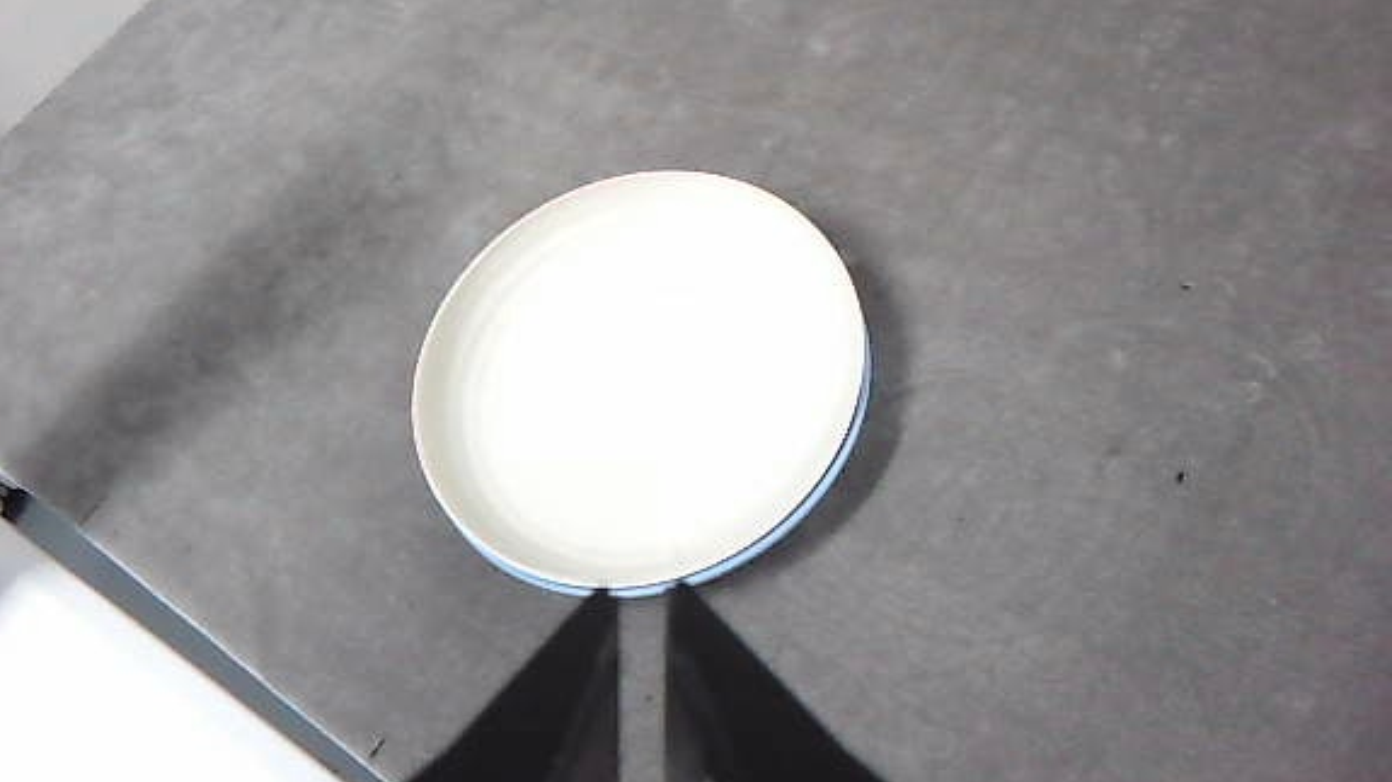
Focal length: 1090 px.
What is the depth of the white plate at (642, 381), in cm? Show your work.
Real span ≈ 20.3 cm
Opposite edges: (415, 439), (863, 326)
Span in pixels = √((863 - 415)² + (439 - 326)²) = 462 px
Depth = focal length · real span / span in pixels = 1090 · 20.3 / 462 = 47.9 cm
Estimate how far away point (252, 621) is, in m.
0.49
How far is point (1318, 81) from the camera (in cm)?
48.4
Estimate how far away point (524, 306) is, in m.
0.53
